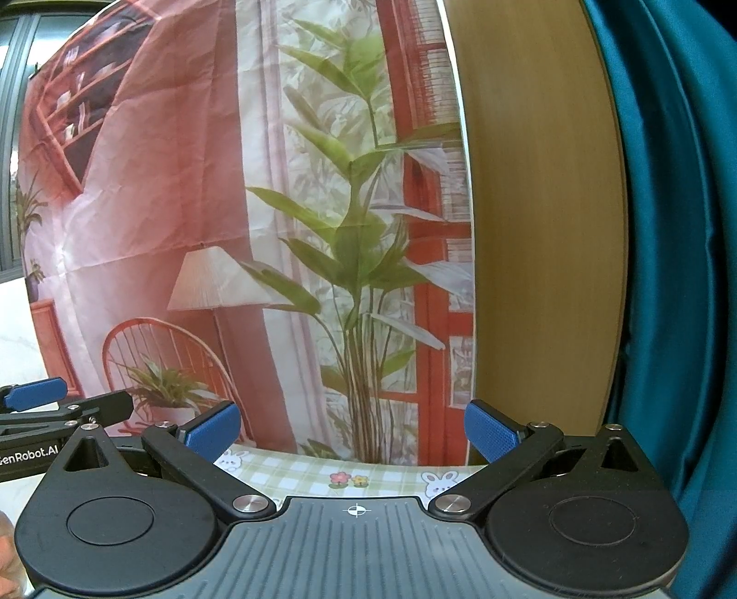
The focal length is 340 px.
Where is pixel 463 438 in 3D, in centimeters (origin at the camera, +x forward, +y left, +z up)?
(63.8, -22.1, -23.6)

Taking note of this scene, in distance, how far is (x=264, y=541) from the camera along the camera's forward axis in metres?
0.047

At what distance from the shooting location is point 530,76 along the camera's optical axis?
43.9 cm

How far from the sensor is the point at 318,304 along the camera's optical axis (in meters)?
0.615

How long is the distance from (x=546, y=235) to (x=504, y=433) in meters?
0.556

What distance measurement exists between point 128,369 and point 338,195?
0.665 m

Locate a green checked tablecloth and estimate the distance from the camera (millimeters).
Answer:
(304, 474), 646 millimeters

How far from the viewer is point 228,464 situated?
675 millimetres

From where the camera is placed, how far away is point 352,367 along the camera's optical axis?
64.8cm

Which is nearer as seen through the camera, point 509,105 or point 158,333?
point 509,105

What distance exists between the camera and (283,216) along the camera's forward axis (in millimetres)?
570

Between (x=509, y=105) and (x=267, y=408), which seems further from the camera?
(x=267, y=408)

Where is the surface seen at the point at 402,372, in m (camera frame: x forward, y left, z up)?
(0.632, -0.091, -0.097)

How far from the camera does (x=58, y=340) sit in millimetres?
721

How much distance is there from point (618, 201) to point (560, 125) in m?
0.167

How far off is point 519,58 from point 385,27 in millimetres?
248

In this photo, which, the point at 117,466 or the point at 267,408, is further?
the point at 267,408

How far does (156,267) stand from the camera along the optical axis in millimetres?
626
